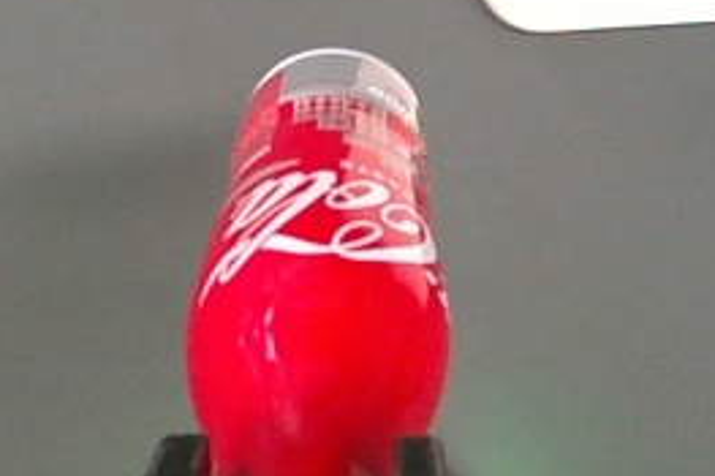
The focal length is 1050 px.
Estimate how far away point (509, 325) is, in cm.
63.3
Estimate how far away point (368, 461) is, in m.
0.156
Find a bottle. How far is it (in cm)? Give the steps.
Location: (319, 308)
Opposite edges: (194, 401), (439, 401)
Span in pixels = 439 - 194 = 245 px
Real span ≈ 4.1 cm
Depth = focal length * real span / span in pixels = 1050 * 4.1 / 245 = 17.6 cm
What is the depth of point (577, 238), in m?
0.614
